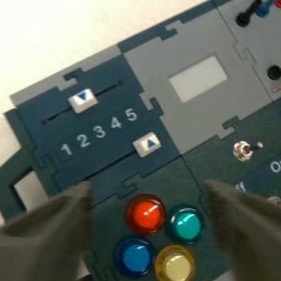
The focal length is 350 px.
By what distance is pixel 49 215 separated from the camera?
10.3 cm

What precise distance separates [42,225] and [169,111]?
0.692 ft

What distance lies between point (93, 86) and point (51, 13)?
0.146 m

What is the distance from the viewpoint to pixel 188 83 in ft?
0.988

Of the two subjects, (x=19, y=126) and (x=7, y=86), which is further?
(x=7, y=86)

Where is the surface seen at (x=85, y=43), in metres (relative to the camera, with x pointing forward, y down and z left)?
(0.378, -0.107, 0.060)

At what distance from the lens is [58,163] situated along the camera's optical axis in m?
0.271

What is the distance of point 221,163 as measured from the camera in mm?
296

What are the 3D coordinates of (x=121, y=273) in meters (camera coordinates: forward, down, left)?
(0.267, 0.102, 0.015)

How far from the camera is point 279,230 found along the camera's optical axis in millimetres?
91

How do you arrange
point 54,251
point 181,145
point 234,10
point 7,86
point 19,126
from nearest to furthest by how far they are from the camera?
point 54,251 → point 19,126 → point 181,145 → point 234,10 → point 7,86

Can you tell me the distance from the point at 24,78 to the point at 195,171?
205 mm

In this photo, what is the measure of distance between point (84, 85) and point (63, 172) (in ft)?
0.242

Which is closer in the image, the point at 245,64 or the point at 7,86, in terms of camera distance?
the point at 245,64

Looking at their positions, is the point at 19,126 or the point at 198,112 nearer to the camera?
the point at 19,126

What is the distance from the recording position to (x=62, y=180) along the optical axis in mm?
270

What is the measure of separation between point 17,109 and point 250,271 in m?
0.217

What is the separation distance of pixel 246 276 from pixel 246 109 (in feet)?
0.703

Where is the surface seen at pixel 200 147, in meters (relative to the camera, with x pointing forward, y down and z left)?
(0.294, 0.006, -0.050)

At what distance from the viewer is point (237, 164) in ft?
0.979

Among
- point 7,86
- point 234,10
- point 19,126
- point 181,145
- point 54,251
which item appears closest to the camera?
point 54,251

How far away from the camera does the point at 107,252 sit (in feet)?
0.882

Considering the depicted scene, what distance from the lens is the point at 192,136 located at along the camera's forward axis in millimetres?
294
